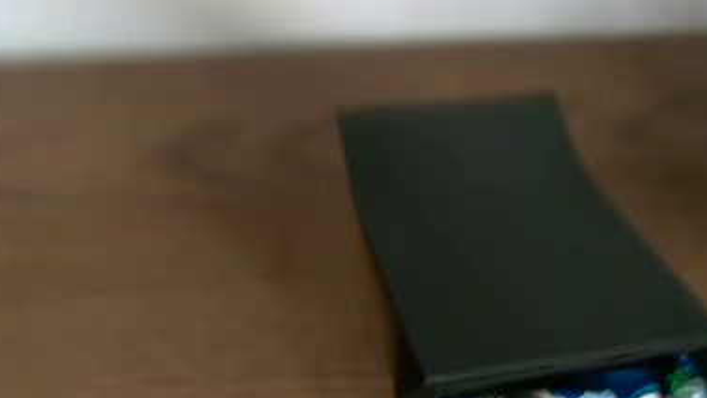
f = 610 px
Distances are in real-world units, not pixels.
the spot at pixel <523, 86>–the spot at pixel <379, 150> distance - 15.7 centimetres.
the spot at pixel <497, 253>–the spot at pixel <30, 316> distance - 33.0 centimetres.
the spot at pixel <79, 83>–the spot at pixel <431, 299> distance - 33.6 centimetres.
depth of the spot at pixel <497, 253> - 43.4 centimetres.
farther object (the spot at pixel <379, 150> | the spot at pixel <431, 299>) - The spot at pixel <379, 150>.
foreground pick, the spot at pixel <30, 316> vs the spot at pixel <523, 86> - The spot at pixel <30, 316>.
